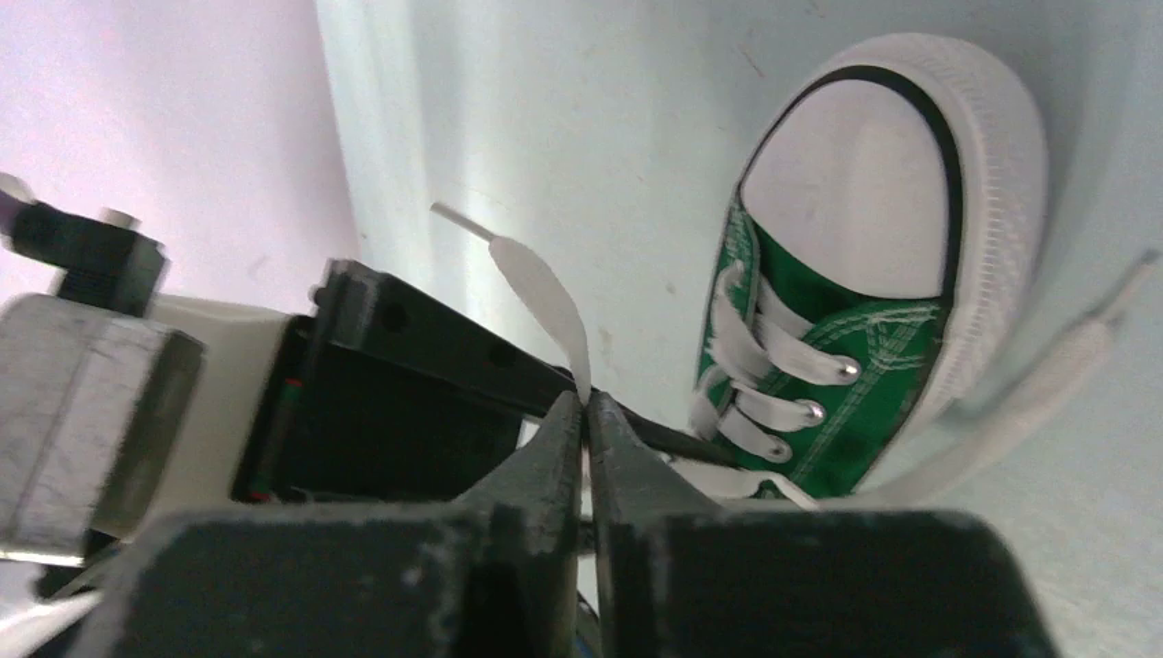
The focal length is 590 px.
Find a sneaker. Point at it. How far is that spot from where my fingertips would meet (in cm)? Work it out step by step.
Where the fingertips would meet: pixel (583, 401), depth ≈ 14.9 cm
Sneaker: pixel (882, 233), depth ≈ 14.7 cm
Ahead = object depth - fingertip depth = 14.7 - 14.9 = -0.2 cm
Right of the fingertips ≈ 7.5 cm
Down from the fingertips ≈ -4.2 cm
Total distance = √(ahead² + right² + down²) = √((-0.2)² + 7.5² + (-4.2)²) = 8.6 cm
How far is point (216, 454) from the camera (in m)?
0.14
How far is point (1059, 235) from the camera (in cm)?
15.2
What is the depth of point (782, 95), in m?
0.20
